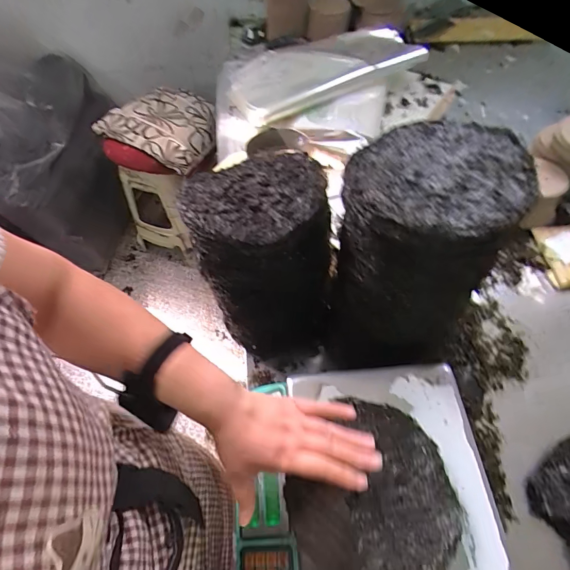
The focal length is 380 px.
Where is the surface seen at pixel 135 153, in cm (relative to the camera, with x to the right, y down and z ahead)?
(-48.0, -42.1, 121.8)

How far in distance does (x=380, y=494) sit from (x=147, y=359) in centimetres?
30.2

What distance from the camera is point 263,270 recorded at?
49.8 centimetres

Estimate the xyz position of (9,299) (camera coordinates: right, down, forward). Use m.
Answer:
(-0.161, 0.009, 0.222)

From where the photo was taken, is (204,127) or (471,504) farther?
(204,127)

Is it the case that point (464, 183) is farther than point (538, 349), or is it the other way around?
point (538, 349)

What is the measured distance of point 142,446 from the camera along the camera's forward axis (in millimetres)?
397

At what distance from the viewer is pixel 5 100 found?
122.6cm

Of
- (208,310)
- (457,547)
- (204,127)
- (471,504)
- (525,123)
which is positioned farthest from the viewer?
(208,310)

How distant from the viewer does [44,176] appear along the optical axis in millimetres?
1328

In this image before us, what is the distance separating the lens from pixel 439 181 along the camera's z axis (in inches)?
17.25

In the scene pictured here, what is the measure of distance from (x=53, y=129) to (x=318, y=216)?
126.0cm

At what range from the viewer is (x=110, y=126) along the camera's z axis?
1252 millimetres

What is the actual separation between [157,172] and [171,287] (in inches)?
19.23

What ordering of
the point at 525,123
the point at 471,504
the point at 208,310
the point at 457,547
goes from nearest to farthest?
the point at 457,547
the point at 471,504
the point at 525,123
the point at 208,310

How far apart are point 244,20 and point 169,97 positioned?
16.53 inches

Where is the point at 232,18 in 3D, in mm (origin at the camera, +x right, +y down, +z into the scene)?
(-199, -1003, 1432)

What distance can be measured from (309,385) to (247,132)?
841 millimetres

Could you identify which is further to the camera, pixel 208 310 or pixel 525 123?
pixel 208 310

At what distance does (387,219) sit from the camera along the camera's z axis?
417 mm

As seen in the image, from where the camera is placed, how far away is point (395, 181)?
451 mm

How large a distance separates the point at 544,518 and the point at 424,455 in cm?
31.4

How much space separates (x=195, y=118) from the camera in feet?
4.235
